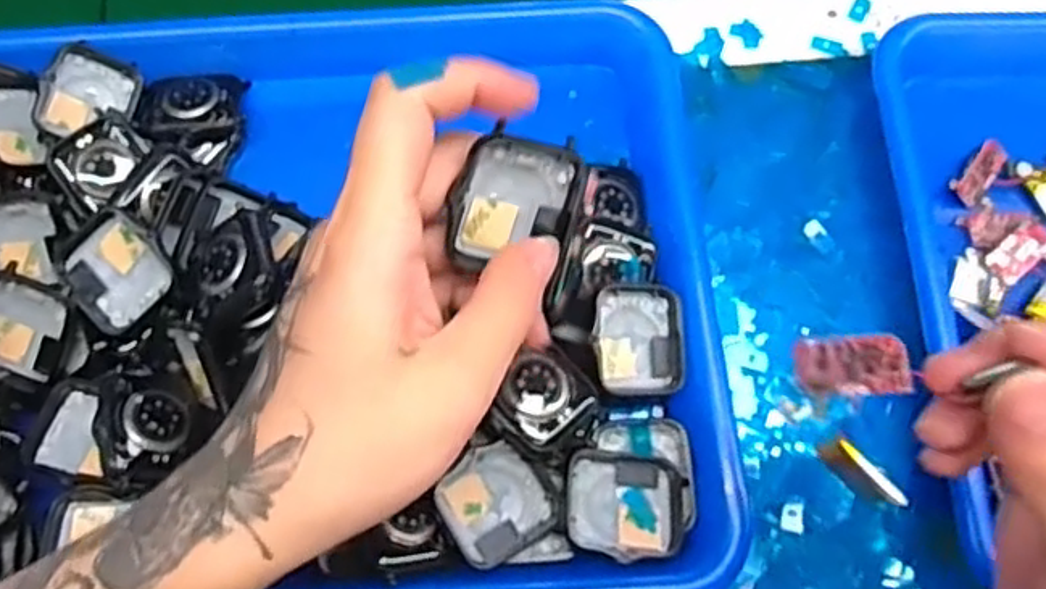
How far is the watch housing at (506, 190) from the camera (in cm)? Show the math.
Edges: (481, 136), (481, 271)
Physical size ≈ 4.1 cm
Size in pixels = 271 − 136 = 135 px
Focal length ≈ 900 px
Depth = focal length × physical size / size in pixels = 900 × 4.1 / 135 = 27.3 cm
